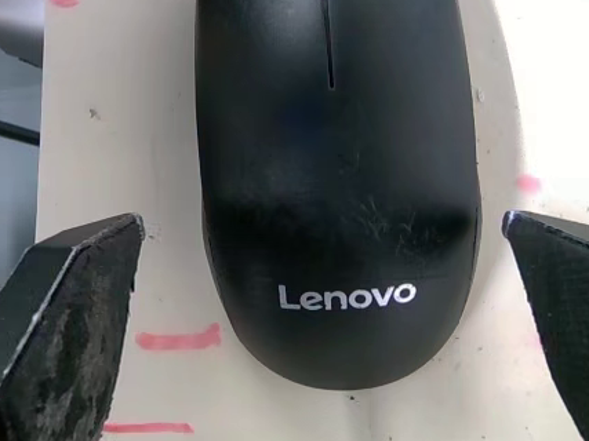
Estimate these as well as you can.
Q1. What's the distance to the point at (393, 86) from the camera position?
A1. 10.6 centimetres

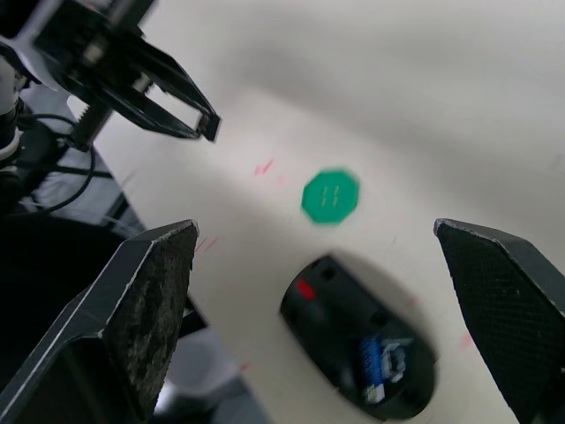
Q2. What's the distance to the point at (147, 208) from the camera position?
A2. 37.7 centimetres

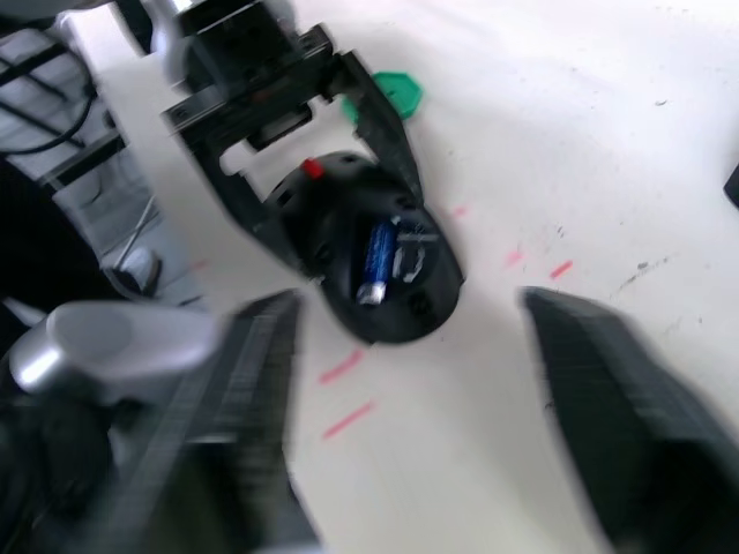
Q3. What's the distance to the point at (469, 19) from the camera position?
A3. 28.8 centimetres

